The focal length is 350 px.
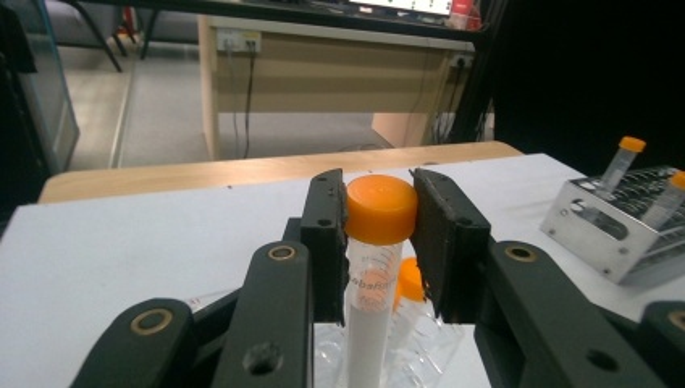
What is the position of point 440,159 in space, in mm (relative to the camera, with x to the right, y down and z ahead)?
(176, -62, 630)

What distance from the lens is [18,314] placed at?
24.9 cm

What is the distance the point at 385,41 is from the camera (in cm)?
159.8

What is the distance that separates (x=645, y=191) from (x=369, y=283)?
18.61 inches

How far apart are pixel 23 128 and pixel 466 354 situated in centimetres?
142.9

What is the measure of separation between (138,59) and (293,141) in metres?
2.205

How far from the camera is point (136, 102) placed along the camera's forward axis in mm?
2380

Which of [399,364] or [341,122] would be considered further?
[341,122]

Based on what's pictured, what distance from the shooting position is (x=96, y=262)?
29.8cm

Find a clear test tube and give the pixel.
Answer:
[377, 212]

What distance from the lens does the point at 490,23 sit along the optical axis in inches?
55.32

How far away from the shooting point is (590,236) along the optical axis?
1.293ft

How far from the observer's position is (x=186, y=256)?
0.320 meters

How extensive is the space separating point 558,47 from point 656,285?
3.705ft

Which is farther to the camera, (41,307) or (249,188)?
(249,188)

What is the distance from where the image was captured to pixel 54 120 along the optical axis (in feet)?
4.412

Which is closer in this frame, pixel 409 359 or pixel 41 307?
pixel 409 359

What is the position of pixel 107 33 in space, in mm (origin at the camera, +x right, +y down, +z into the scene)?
(-1965, -1344, 2913)
